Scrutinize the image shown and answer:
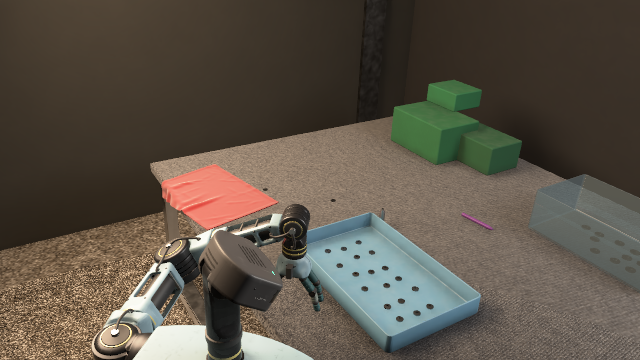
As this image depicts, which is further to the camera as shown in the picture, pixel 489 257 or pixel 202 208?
pixel 202 208

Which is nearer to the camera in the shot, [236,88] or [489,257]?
[489,257]

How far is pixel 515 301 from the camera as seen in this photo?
1788mm

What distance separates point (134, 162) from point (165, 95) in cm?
47.9

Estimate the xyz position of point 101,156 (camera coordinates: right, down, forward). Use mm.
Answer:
(-1351, -145, 3289)

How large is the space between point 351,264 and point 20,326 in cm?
180.3

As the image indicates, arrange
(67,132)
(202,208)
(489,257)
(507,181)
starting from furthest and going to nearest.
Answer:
(67,132)
(507,181)
(202,208)
(489,257)

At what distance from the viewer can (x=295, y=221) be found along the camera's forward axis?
3.938 feet

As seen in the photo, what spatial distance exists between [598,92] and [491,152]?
35.65 inches

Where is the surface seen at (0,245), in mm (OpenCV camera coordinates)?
(-1914, 392, 3187)

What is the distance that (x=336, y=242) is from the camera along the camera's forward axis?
2.051 metres

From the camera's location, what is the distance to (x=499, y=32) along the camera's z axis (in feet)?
11.379

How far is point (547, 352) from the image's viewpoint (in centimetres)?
158.3

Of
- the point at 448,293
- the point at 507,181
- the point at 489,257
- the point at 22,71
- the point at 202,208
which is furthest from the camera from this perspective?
the point at 22,71

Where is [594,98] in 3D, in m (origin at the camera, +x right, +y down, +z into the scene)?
(1.552, -0.461, 3.008)

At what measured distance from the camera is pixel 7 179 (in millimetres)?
3057

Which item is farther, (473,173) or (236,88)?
(236,88)

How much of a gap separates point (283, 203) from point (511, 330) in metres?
1.070

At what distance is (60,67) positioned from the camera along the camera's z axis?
2964 millimetres

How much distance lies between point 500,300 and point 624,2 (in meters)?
1.909

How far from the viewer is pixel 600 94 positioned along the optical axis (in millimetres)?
2973

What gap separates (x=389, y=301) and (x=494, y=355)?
0.360 meters

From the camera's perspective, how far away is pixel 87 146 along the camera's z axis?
3.219 metres
